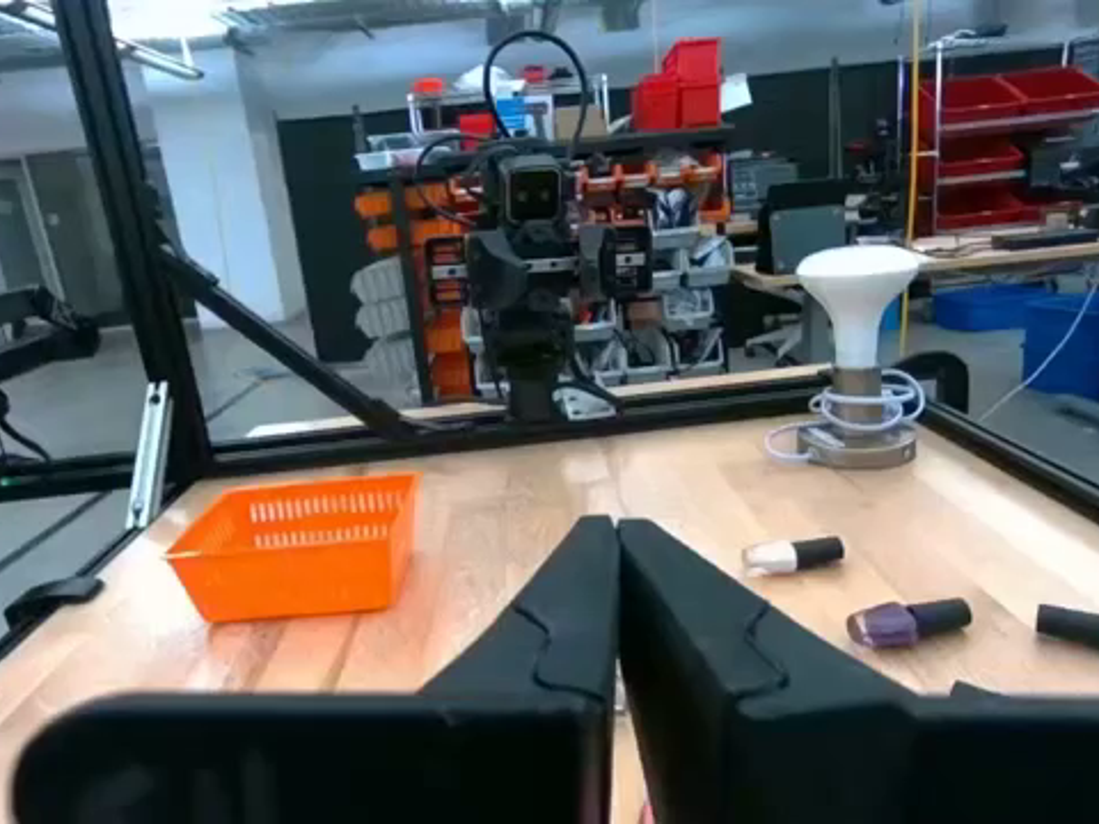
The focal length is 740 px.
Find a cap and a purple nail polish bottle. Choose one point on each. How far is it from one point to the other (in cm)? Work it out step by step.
Cap: pixel (1086, 628), depth ≈ 36.3 cm
Purple nail polish bottle: pixel (891, 626), depth ≈ 38.0 cm
Gap in the image plane ≈ 9.0 cm
Depth gap = 38.0 - 36.3 = 1.7 cm
Straight-line distance = √(gap in the image plane² + depth gap²) = √(9.0² + 1.7²) = 9.2 cm
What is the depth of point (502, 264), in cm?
55.2
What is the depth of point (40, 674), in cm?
44.6
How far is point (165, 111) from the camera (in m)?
4.493
